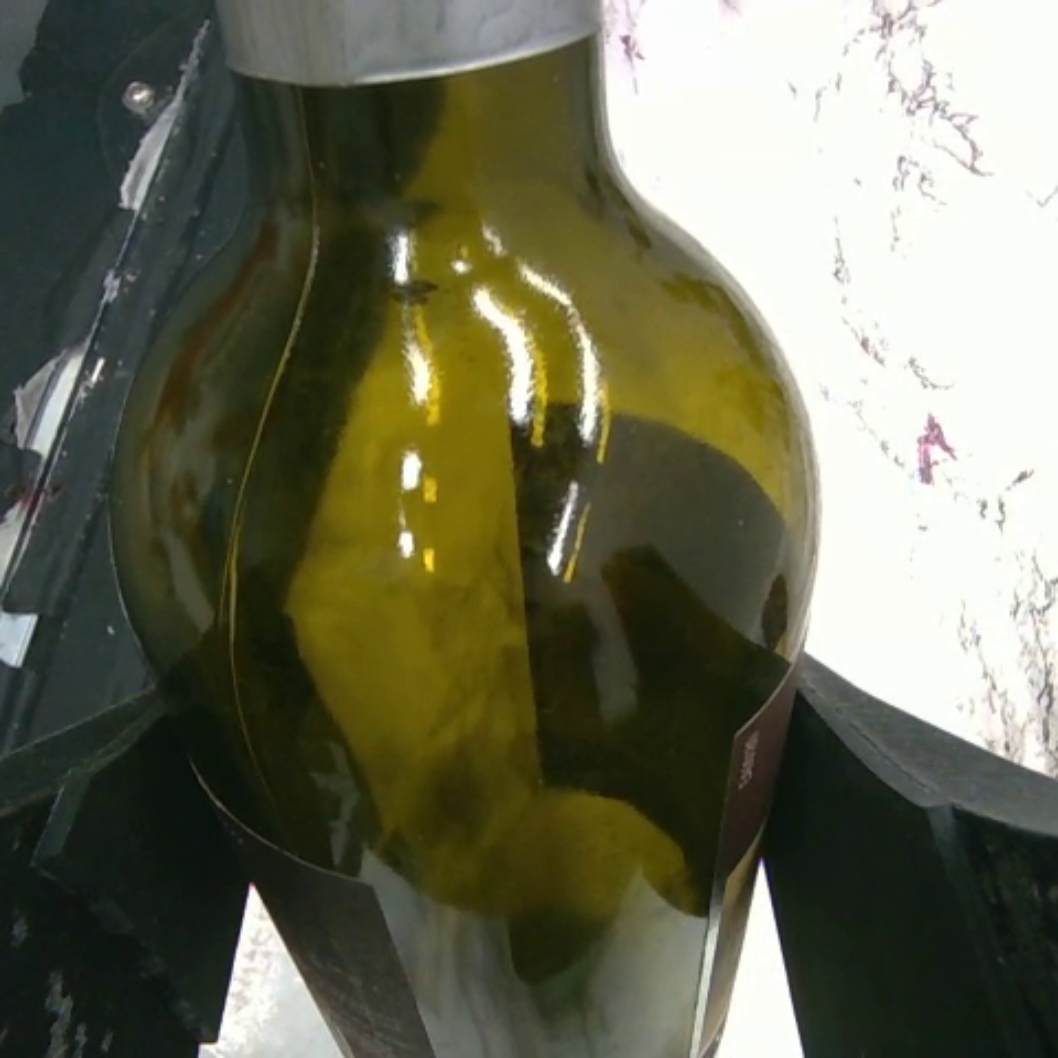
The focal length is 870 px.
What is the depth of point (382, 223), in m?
0.072
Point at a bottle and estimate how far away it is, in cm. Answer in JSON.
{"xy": [466, 472], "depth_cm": 7.2}
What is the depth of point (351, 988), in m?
0.104
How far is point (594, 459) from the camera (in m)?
0.074
